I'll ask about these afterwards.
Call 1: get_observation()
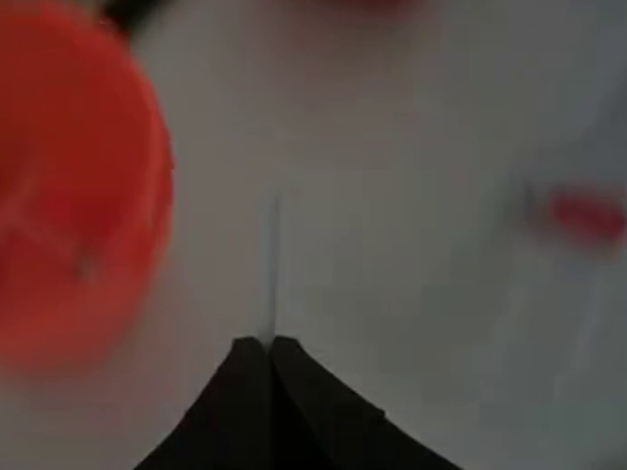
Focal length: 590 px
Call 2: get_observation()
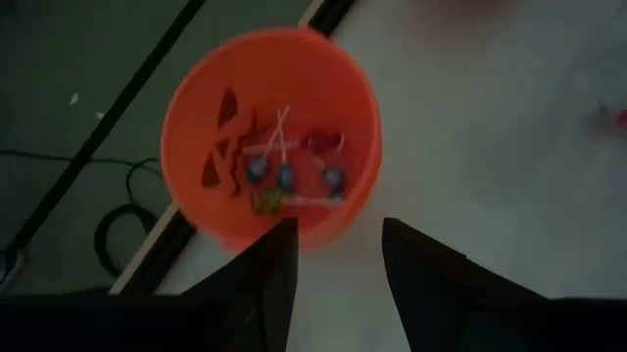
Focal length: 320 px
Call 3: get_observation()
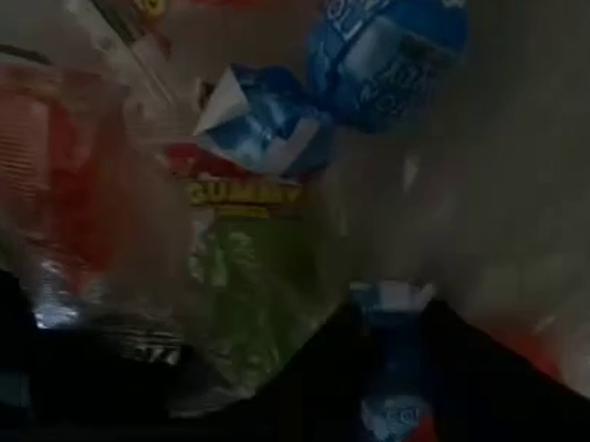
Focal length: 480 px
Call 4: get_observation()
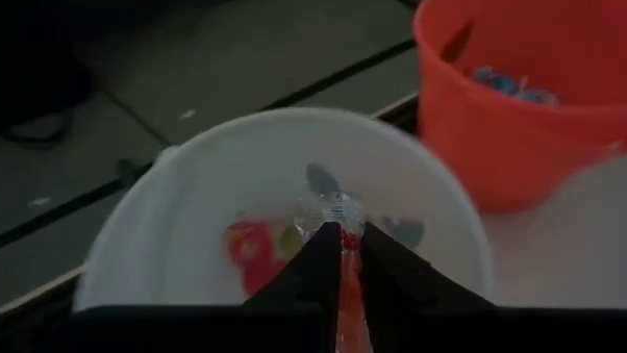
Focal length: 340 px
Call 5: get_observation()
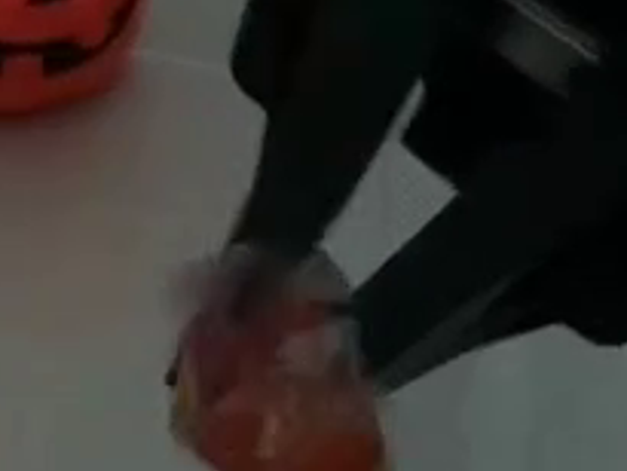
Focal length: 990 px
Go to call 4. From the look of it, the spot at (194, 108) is 167.1 cm from the camera.
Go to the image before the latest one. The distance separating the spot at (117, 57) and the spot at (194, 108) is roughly 77.7 cm.
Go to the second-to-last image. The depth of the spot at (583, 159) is 17.8 cm.
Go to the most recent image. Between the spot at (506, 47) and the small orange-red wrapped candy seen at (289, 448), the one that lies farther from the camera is the spot at (506, 47).
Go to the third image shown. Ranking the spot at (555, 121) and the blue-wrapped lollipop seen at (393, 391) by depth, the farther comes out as the blue-wrapped lollipop seen at (393, 391).
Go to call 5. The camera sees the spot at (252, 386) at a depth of 10.1 cm.
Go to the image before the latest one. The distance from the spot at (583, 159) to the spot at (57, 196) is 176.6 cm.
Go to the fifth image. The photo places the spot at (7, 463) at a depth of 31.2 cm.
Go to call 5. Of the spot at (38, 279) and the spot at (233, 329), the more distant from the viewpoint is the spot at (38, 279).
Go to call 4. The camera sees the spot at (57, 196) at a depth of 144.0 cm.
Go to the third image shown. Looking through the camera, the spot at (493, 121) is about 7.1 cm away.
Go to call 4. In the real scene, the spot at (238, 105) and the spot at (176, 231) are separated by 156.0 cm, point to point.
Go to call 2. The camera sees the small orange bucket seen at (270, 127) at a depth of 30.6 cm.
